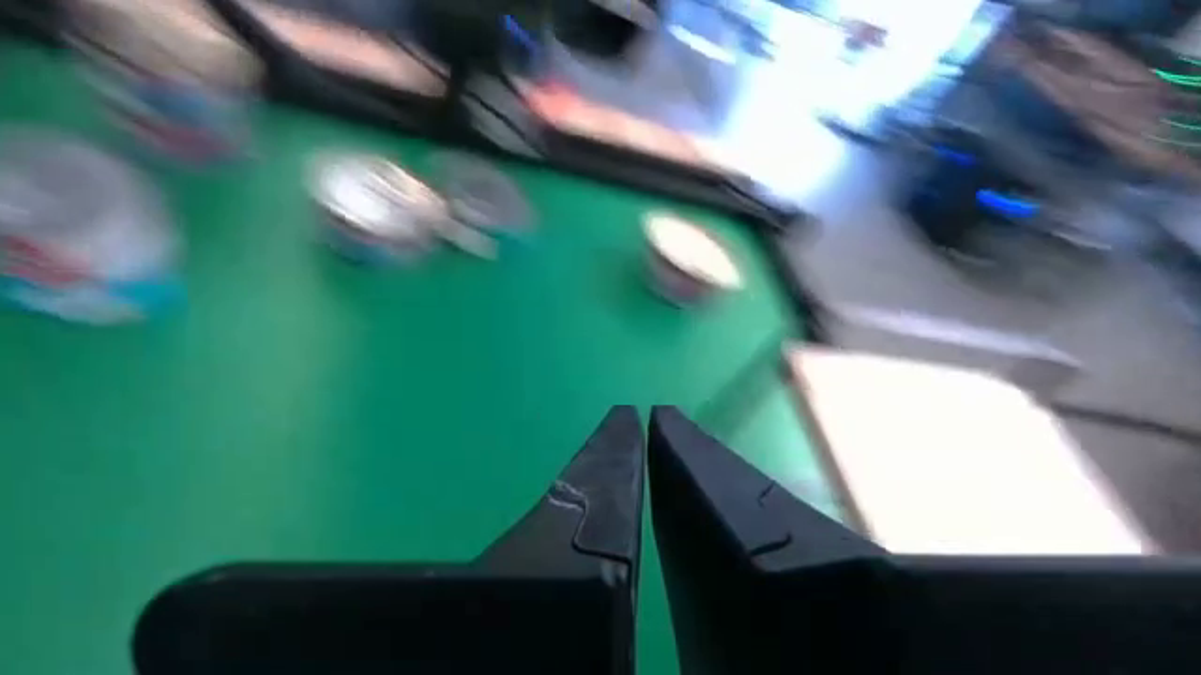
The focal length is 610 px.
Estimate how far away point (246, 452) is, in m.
0.33
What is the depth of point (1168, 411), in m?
2.93
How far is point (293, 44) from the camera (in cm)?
56.2
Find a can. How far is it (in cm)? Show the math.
Position in the image: (381, 209)
Edge pixels: (318, 208), (445, 208)
Apparent span = 445 - 318 = 127 px
Actual span ≈ 9.7 cm
Distance from the camera = focal length · actual span / apparent span = 610 · 9.7 / 127 = 46.6 cm
